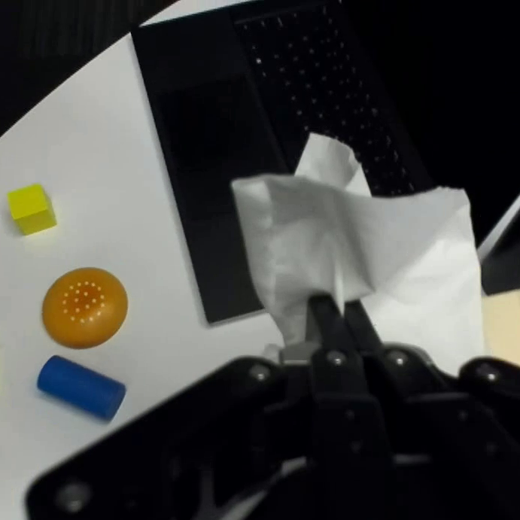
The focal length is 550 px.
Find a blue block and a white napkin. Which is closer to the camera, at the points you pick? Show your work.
Blue block: pixel (68, 381), depth ≈ 42.4 cm
White napkin: pixel (343, 243), depth ≈ 16.4 cm
Compare the depths: 16.4 < 42.4
Closer: white napkin
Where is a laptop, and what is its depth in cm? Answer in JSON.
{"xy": [450, 91], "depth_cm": 45.0}
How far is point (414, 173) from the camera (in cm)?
51.2
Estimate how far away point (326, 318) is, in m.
0.15
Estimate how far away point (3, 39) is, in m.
1.61
